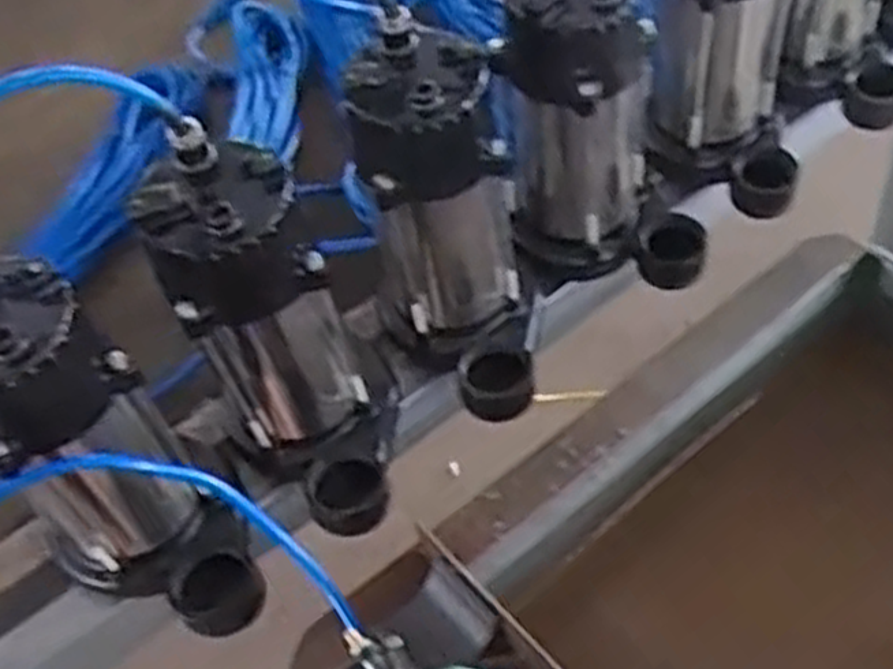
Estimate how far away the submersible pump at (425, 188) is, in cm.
68.8
